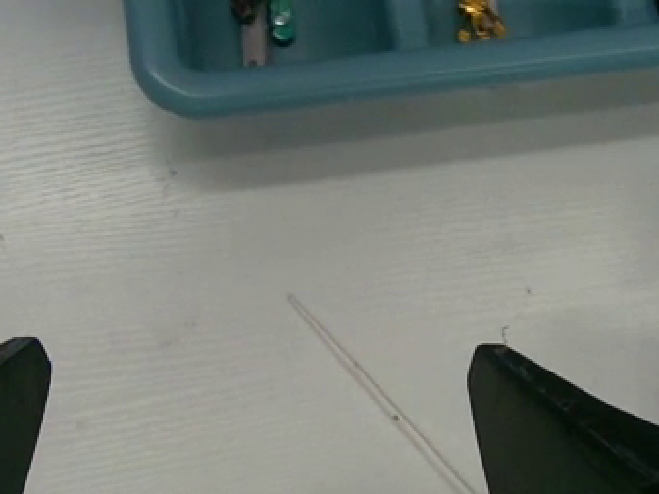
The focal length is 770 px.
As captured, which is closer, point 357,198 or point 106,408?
point 106,408

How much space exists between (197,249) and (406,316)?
0.12 metres

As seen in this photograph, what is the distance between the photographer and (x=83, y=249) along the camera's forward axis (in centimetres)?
39.7

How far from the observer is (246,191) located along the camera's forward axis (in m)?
0.42

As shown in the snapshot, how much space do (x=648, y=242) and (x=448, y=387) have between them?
0.483ft

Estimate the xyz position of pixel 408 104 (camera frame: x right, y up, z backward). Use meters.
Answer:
(0.044, 0.080, -0.438)

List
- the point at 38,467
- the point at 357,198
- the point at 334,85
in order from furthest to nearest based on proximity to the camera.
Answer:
the point at 357,198 → the point at 38,467 → the point at 334,85

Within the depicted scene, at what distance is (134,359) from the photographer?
0.40 metres

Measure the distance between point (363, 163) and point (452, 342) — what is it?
4.33 inches

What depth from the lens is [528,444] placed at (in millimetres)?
118

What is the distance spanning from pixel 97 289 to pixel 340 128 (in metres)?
0.16

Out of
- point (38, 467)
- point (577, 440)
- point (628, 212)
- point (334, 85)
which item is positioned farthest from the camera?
point (628, 212)

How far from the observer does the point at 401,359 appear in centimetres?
42.1

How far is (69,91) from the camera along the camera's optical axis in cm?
40.5

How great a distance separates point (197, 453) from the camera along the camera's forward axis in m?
0.40

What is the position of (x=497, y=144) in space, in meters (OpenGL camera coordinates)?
(0.095, 0.058, -0.445)

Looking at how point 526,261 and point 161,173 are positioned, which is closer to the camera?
point 161,173

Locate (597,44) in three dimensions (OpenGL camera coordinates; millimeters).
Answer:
(122, 93, -360)

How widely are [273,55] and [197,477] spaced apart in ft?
0.75

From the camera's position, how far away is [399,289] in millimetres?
425

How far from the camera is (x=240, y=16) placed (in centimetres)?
41.0

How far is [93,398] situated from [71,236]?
0.09 m

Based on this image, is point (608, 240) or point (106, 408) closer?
point (106, 408)
